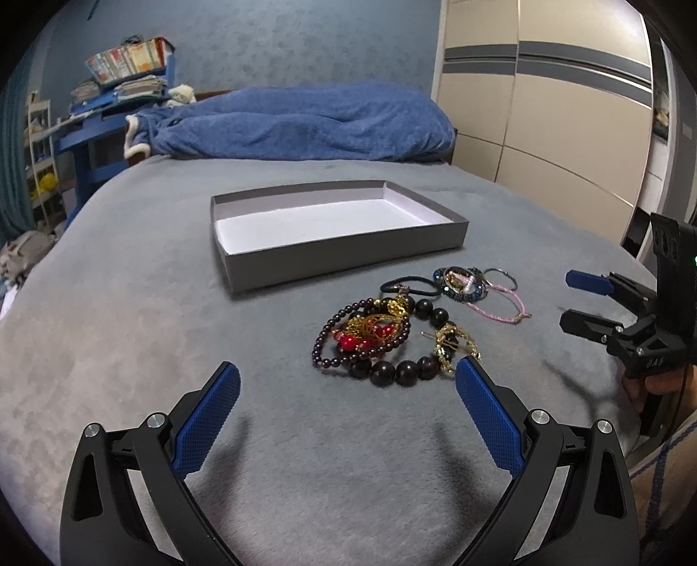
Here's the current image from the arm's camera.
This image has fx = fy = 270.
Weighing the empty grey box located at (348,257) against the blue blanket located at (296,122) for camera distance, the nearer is the empty grey box.
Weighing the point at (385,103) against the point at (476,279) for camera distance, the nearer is the point at (476,279).
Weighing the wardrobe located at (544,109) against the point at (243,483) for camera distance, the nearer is the point at (243,483).
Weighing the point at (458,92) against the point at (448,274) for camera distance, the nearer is the point at (448,274).
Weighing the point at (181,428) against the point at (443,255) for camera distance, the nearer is the point at (181,428).
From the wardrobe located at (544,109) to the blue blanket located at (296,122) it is 131 cm.
